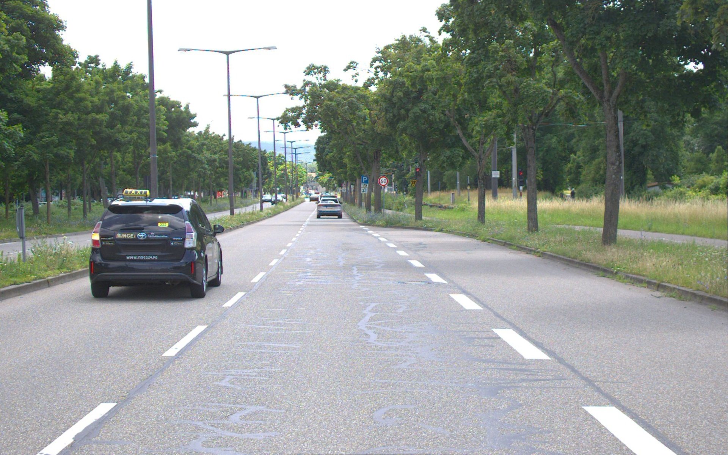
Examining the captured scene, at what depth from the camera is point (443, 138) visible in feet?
226

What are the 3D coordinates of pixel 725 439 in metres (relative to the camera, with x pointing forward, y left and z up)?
(8.61, -2.41, -1.43)

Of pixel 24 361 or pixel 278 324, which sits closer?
pixel 24 361

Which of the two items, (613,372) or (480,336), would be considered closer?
(613,372)

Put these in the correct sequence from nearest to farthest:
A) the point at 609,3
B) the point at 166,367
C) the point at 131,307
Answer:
the point at 166,367
the point at 131,307
the point at 609,3

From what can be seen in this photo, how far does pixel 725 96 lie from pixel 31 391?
25698 millimetres

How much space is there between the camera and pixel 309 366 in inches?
476

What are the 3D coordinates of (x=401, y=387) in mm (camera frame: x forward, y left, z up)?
(10736, -330, -1354)

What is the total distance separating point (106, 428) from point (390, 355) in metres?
4.70

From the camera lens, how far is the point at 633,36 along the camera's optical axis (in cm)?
3012

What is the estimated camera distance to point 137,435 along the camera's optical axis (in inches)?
336

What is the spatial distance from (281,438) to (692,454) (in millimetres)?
2611

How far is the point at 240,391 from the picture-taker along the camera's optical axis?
1049 centimetres

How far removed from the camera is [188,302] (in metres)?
19.2

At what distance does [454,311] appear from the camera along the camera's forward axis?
60.0ft

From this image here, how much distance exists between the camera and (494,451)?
804 centimetres

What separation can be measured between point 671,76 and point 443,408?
2589 centimetres

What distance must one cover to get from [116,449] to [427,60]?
5917 cm

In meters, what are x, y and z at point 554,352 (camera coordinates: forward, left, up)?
(13.42, -1.99, -1.32)

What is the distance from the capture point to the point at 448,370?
38.9 ft

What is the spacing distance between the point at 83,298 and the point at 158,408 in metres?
10.7

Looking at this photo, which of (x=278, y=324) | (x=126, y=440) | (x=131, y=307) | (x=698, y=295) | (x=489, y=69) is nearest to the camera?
(x=126, y=440)

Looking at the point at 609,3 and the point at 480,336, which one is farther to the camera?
the point at 609,3
